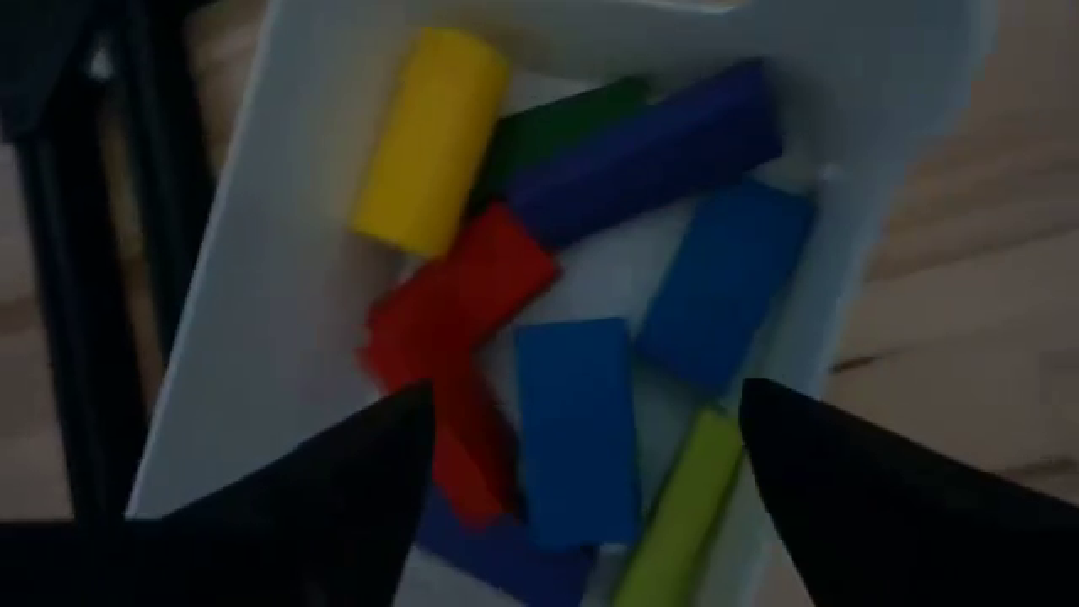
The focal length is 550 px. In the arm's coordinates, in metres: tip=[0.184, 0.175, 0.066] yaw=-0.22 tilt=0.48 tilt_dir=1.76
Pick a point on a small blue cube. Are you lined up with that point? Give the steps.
Small blue cube: pixel (579, 432)
Spot straight below the gripper: (607, 394)
Gap right in the image ≈ -0.007 m
Gap up in the image ≈ -0.010 m
Image right, in the arm's axes = (cos(yaw), sin(yaw)) = (cos(-0.22), sin(-0.22)) = (0.976, -0.218)
Image up, in the arm's axes = (-sin(yaw), cos(yaw)) = (0.218, 0.976)
Move = gap right × image right + gap up × image up = -0.007 × (0.976, -0.218) + (-0.010) × (0.218, 0.976) = (-0.009, -0.008) m
Target = tip + move = (0.184, 0.175) + (-0.009, -0.008) = (0.175, 0.167) m
Distance to move = √((-0.009)² + (-0.008)²) = 0.012 m
Lined up (within 0.02 m)? 0.012 < 0.02, so yes
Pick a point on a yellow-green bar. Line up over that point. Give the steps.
Yellow-green bar: pixel (661, 574)
Spot straight below the gripper: (607, 394)
Gap right in the image ≈ 0.013 m
Gap up in the image ≈ -0.052 m
Image right, in the arm's axes = (cos(yaw), sin(yaw)) = (cos(-0.22), sin(-0.22)) = (0.976, -0.218)
Image up, in the arm's axes = (-sin(yaw), cos(yaw)) = (0.218, 0.976)
Move = gap right × image right + gap up × image up = 0.013 × (0.976, -0.218) + (-0.052) × (0.218, 0.976) = (0.001, -0.054) m
Target = tip + move = (0.184, 0.175) + (0.001, -0.054) = (0.185, 0.121) m
Distance to move = √(0.001² + (-0.054)²) = 0.054 m
Lined up before moving (within 0.02 m)? 0.054 ≥ 0.02, so no
